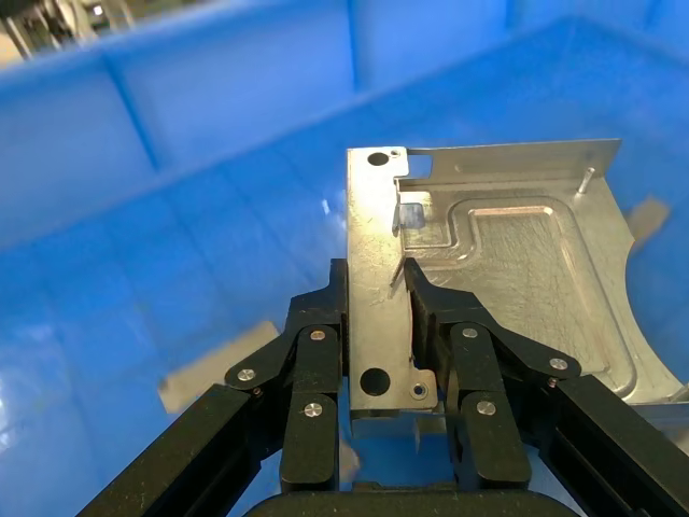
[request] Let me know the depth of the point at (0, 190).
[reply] 31.7cm
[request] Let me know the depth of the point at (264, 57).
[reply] 36.2cm
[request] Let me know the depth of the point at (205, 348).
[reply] 27.6cm
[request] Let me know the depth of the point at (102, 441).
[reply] 24.3cm
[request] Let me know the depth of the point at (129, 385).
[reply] 26.4cm
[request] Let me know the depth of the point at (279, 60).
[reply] 37.1cm
